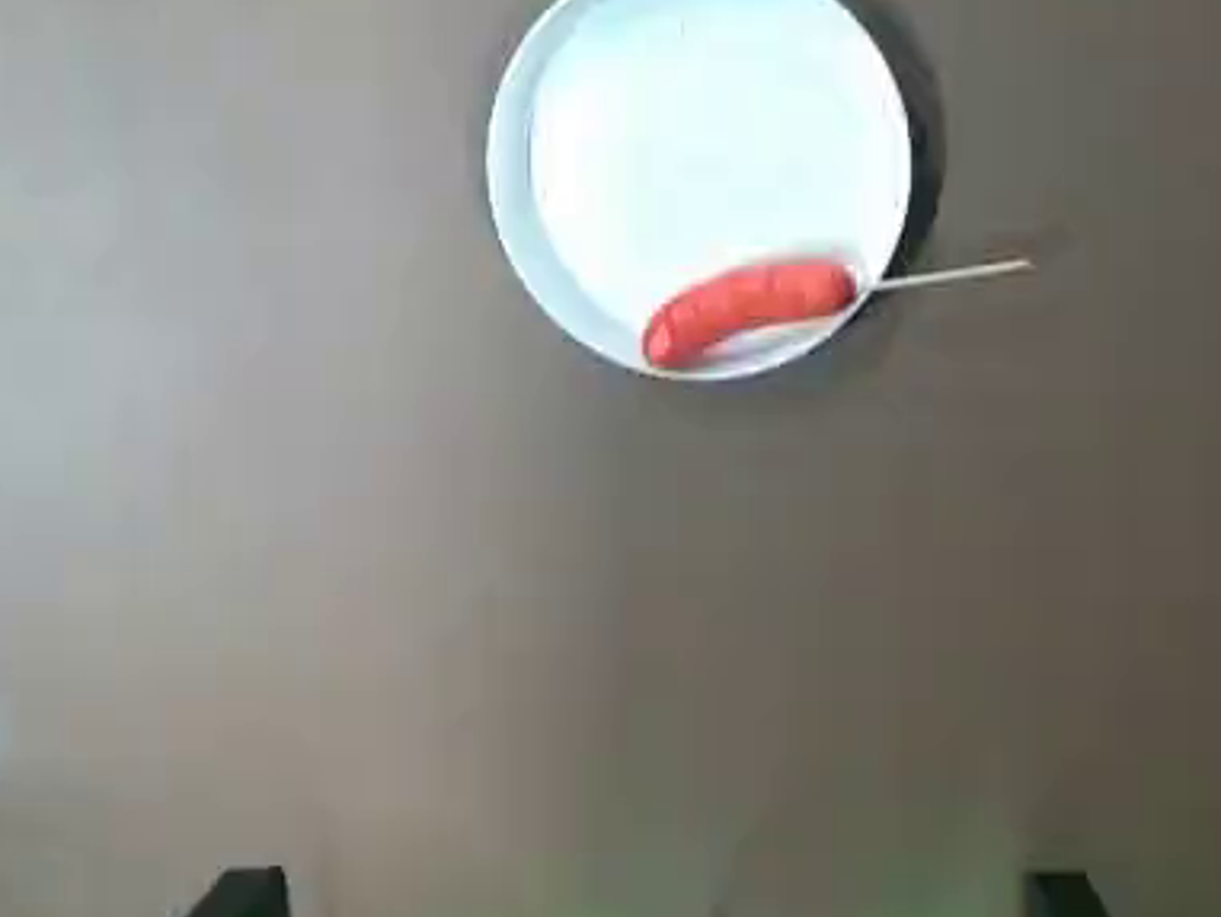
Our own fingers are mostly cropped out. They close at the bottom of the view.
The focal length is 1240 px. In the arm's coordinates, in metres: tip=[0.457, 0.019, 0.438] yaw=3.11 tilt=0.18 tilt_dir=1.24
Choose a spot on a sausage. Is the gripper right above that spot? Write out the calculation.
Sausage: pixel (752, 298)
Spot straight below the gripper: (763, 313)
Offset right in the image ≈ -0.004 m
Offset up in the image ≈ 0.007 m
Image right, in the arm's axes = (cos(yaw), sin(yaw)) = (cos(3.11), sin(3.11)) = (-1.000, 0.032)
Image up, in the arm's axes = (-sin(yaw), cos(yaw)) = (-0.032, -1.000)
Move = offset right × image right + offset up × image up = -0.004 × (-1.000, 0.032) + 0.007 × (-0.032, -1.000) = (0.004, -0.007) m
New position = tip + move = (0.457, 0.019) + (0.004, -0.007) = (0.461, 0.012) m
Distance to move = √(0.004² + (-0.007)²) = 0.008 m
Lined up (within 0.02 m)? 0.008 < 0.02, so yes
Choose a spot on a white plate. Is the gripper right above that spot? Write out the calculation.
White plate: pixel (698, 123)
Spot straight below the gripper: (763, 313)
Offset right in the image ≈ -0.029 m
Offset up in the image ≈ 0.080 m
Image right, in the arm's axes = (cos(yaw), sin(yaw)) = (cos(3.11), sin(3.11)) = (-1.000, 0.032)
Image up, in the arm's axes = (-sin(yaw), cos(yaw)) = (-0.032, -1.000)
Move = offset right × image right + offset up × image up = -0.029 × (-1.000, 0.032) + 0.080 × (-0.032, -1.000) = (0.026, -0.081) m
New position = tip + move = (0.457, 0.019) + (0.026, -0.081) = (0.483, -0.062) m
Distance to move = √(0.026² + (-0.081)²) = 0.085 m
Lined up (within 0.02 m)? 0.085 ≥ 0.02, so no
